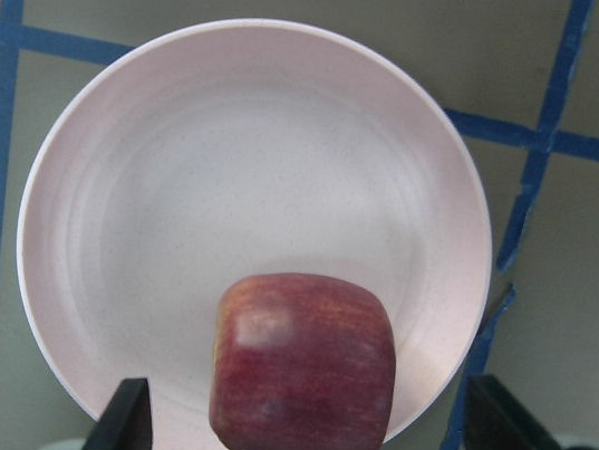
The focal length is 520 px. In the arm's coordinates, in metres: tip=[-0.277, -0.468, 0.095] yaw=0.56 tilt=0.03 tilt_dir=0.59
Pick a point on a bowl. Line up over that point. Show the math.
Bowl: pixel (240, 147)
Going straight down, the gripper lands at: (302, 376)
Offset right in the picture ≈ -0.021 m
Offset up in the picture ≈ 0.074 m
Picture right, in the arm's axes = (cos(yaw), sin(yaw)) = (cos(0.56), sin(0.56)) = (0.847, 0.531)
Picture up, in the arm's axes = (-sin(yaw), cos(yaw)) = (-0.531, 0.847)
Move = offset right × picture right + offset up × picture up = -0.021 × (0.847, 0.531) + 0.074 × (-0.531, 0.847) = (-0.057, 0.052) m
Goal = tip + move = (-0.277, -0.468) + (-0.057, 0.052) = (-0.334, -0.416) m
Distance to move = √((-0.057)² + 0.052²) = 0.077 m
Lined up already (within 0.02 m)? 0.077 ≥ 0.02, so no
